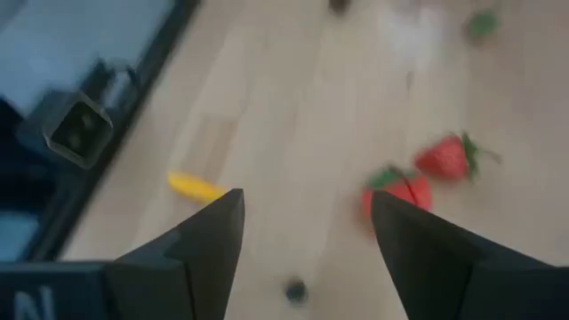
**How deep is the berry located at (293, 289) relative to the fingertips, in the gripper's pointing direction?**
Approximately 63 mm

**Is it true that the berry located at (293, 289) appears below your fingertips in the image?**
Yes

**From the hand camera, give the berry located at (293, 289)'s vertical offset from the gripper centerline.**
Down 103 mm

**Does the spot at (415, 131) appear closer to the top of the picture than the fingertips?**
Yes

